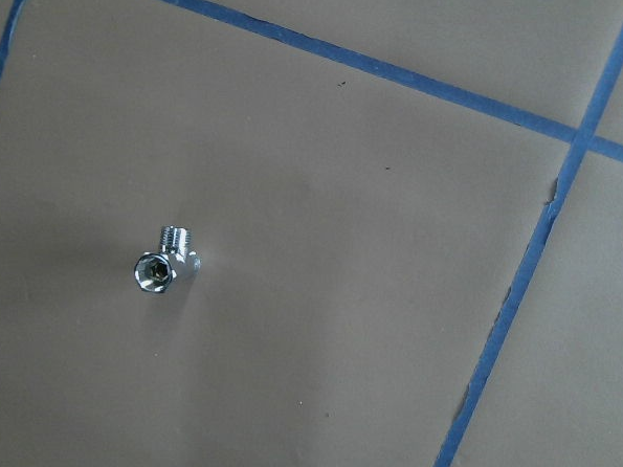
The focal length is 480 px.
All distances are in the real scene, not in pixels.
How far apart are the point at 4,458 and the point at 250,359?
0.211 meters

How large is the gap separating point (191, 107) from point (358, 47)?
12.2 centimetres

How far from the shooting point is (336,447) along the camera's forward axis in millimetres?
341

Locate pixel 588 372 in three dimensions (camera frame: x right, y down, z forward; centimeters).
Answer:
(18.4, 9.2, 32.2)

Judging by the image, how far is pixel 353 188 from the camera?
332 mm

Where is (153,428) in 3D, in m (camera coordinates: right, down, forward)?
(-0.116, 0.144, 0.353)

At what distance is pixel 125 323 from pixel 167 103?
0.162 m

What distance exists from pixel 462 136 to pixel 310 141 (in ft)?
0.332

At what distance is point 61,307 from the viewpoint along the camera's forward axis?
355 mm

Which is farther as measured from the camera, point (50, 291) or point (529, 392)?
point (50, 291)

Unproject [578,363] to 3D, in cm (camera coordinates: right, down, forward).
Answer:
(17.7, 8.7, 32.3)

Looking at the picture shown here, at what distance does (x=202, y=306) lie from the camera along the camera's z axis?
0.345m

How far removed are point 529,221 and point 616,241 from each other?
5.6cm

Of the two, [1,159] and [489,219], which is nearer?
[489,219]

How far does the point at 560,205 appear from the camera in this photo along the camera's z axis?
12.58 inches

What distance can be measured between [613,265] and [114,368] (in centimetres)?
35.3

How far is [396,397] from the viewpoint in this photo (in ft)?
1.099

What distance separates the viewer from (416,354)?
333 mm

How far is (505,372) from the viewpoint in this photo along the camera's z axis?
1.075ft

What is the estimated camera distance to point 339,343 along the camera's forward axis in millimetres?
337

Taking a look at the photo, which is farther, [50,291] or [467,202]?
[50,291]
